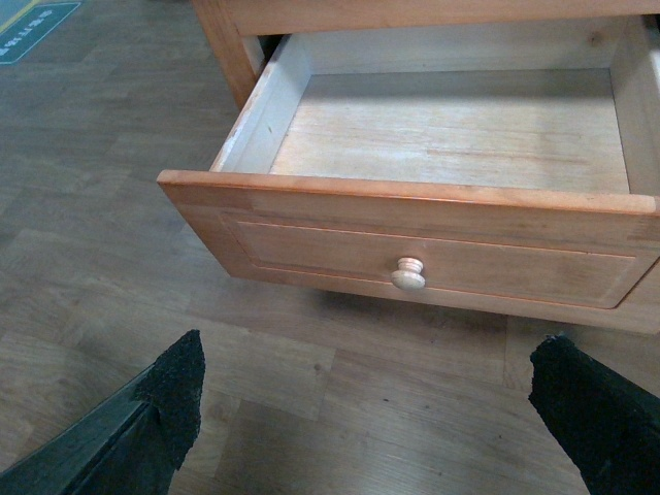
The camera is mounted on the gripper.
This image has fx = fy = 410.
Are my finger tips less than 0.27 metres off from the drawer near (413, 228)?
Answer:
yep
